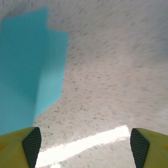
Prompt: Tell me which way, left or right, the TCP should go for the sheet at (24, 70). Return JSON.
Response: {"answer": "left"}

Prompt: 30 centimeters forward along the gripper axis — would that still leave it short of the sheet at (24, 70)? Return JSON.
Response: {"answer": false}

